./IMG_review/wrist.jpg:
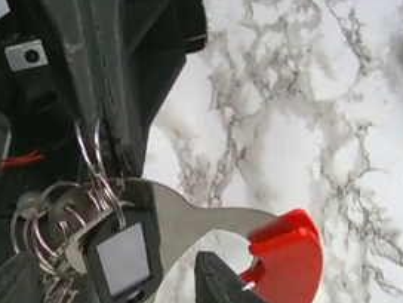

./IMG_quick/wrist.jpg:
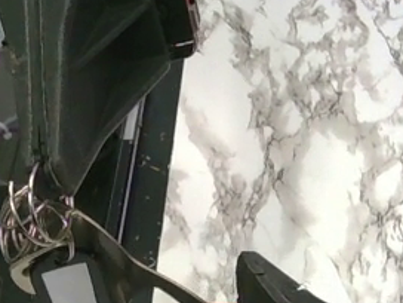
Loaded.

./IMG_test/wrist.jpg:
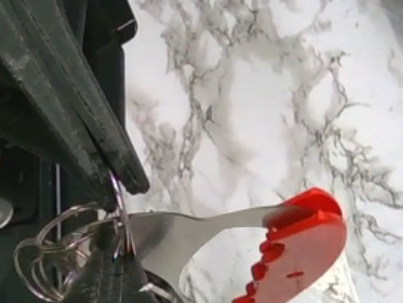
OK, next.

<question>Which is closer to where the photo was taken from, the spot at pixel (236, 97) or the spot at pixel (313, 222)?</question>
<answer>spot at pixel (313, 222)</answer>
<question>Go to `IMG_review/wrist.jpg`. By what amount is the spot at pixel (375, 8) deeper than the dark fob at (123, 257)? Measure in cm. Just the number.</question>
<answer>51.2</answer>
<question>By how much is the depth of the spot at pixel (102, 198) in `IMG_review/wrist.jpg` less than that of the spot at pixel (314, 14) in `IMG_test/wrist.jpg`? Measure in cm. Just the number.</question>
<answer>38.8</answer>
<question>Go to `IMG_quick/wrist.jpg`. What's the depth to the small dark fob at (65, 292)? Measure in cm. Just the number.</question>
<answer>16.6</answer>
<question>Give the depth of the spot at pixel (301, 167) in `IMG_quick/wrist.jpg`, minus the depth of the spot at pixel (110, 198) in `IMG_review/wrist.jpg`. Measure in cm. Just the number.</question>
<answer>39.1</answer>
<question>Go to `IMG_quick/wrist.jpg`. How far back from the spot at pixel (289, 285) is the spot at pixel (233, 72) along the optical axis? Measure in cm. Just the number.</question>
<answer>50.8</answer>
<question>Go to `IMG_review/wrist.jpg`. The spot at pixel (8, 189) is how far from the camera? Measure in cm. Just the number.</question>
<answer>51.7</answer>
